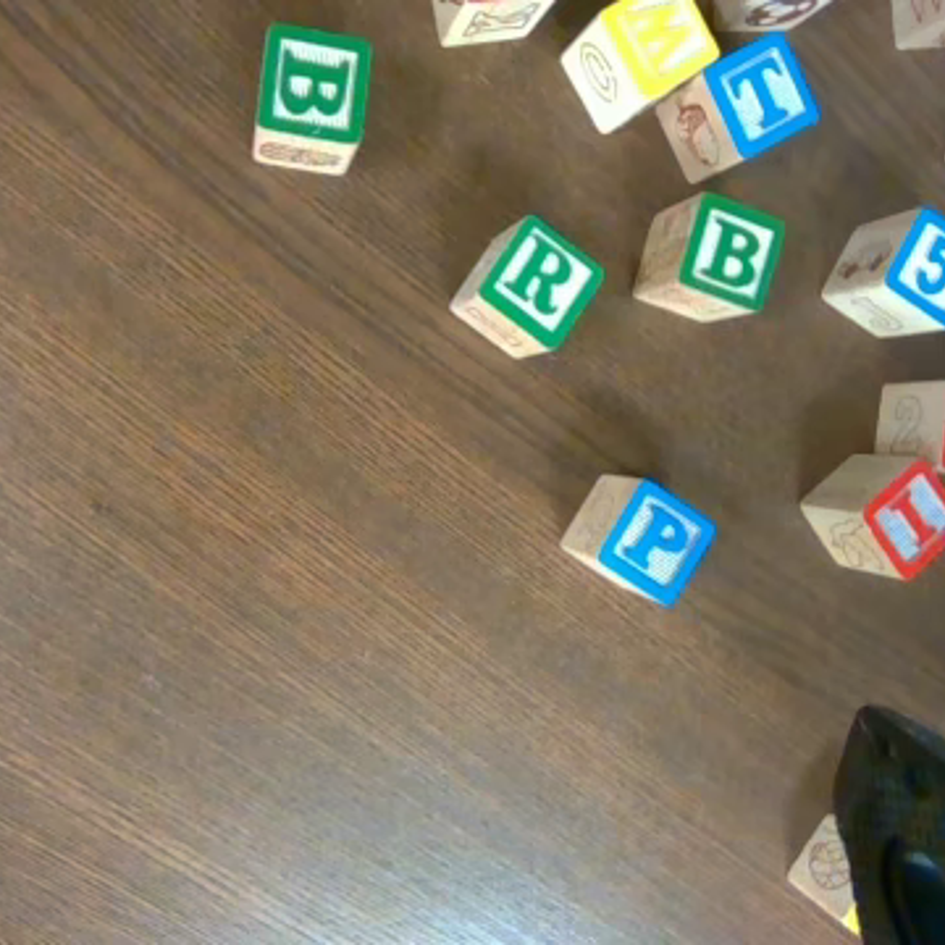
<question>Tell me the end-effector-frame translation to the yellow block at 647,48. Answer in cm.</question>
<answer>8.5 cm right / 7.5 cm up / 21.7 cm forward</answer>
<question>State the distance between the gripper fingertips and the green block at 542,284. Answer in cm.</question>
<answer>19.1 cm</answer>
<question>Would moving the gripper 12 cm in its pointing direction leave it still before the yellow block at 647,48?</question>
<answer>yes</answer>
